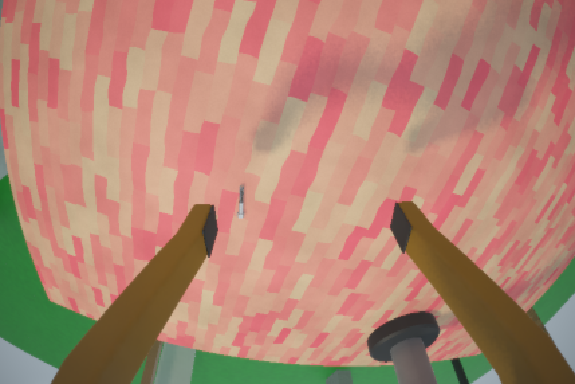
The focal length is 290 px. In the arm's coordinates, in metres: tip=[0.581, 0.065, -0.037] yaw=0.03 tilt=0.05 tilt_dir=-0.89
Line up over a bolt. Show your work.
Bolt: at (240, 202)
Spot straight below the gripper: (297, 162)
Gap right in the picture ≈ -0.037 m
Gap up in the picture ≈ -0.026 m
Picture right, in the arm's axes = (cos(yaw), sin(yaw)) = (cos(0.03), sin(0.03)) = (1.000, 0.030)
Picture up, in the arm's axes = (-sin(yaw), cos(yaw)) = (-0.030, 1.000)
Move = gap right × picture right + gap up × picture up = -0.037 × (1.000, 0.030) + (-0.026) × (-0.030, 1.000) = (-0.036, -0.027) m
Target = tip + move = (0.581, 0.065) + (-0.036, -0.027) = (0.545, 0.038) m
Distance to move = √((-0.036)² + (-0.027)²) = 0.045 m
Already lined up (within 0.02 m)? 0.045 ≥ 0.02, so no
